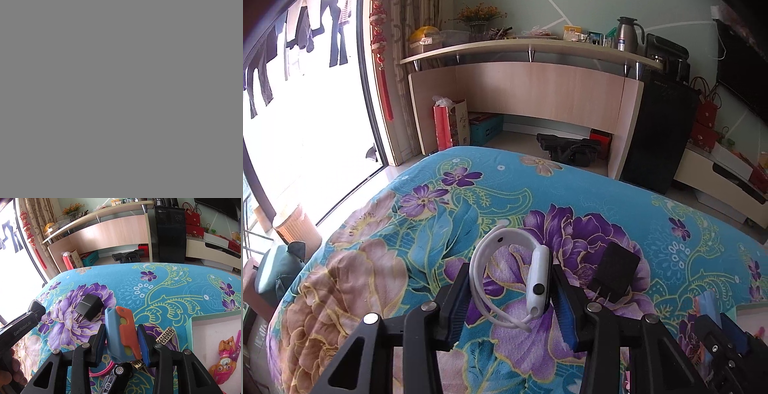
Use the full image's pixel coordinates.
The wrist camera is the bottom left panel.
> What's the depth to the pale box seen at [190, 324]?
11.3 centimeters
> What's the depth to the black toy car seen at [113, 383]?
8.4 centimeters
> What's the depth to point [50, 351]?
15.1 centimeters
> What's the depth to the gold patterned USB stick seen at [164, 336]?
12.6 centimeters
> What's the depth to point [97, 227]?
109.8 centimeters
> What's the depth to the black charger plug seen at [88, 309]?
18.8 centimeters
